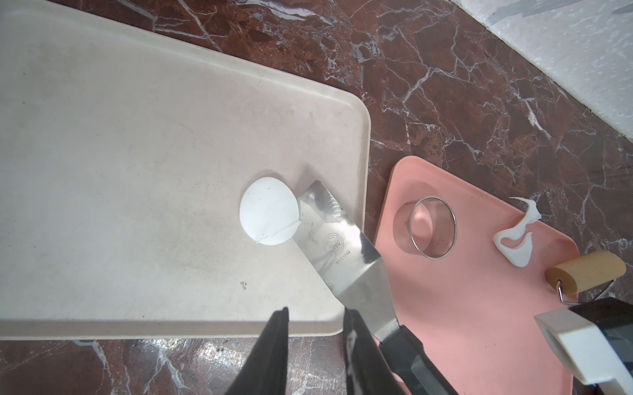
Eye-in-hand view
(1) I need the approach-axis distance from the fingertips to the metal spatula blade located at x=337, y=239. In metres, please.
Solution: The metal spatula blade located at x=337, y=239: 0.111 m.
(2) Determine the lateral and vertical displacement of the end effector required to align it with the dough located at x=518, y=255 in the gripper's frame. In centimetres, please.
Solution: In the gripper's frame, pointing the fingers straight at the dough located at x=518, y=255 calls for a shift of 31.1 cm right and 14.0 cm down.
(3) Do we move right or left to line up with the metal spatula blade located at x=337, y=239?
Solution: My answer: right.
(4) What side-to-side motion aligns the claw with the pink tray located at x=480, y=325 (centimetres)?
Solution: Looks like 23.3 cm right.
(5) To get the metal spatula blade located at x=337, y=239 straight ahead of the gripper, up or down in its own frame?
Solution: The gripper should go down.
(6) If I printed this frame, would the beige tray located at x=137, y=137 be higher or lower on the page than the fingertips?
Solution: The beige tray located at x=137, y=137 is higher in the frame.
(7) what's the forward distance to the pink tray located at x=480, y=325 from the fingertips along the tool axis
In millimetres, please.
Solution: 138 mm in the pointing direction.
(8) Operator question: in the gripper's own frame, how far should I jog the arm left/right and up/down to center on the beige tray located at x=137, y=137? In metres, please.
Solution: Move the gripper 0.174 m left and 0.039 m up.
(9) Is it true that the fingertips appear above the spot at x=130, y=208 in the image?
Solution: No.
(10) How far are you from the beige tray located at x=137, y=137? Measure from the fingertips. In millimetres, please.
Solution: It measures 237 mm.
